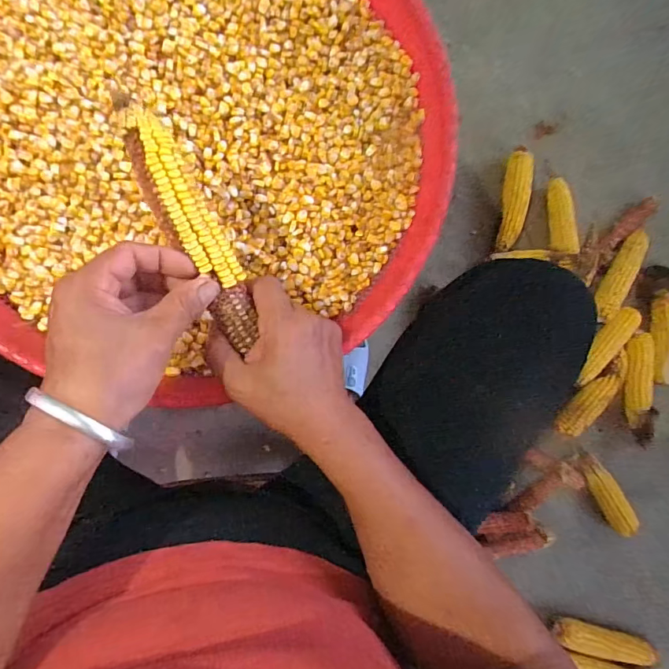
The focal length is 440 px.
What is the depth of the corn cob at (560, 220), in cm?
80.9
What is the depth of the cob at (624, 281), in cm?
81.4
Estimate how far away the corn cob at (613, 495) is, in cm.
81.6
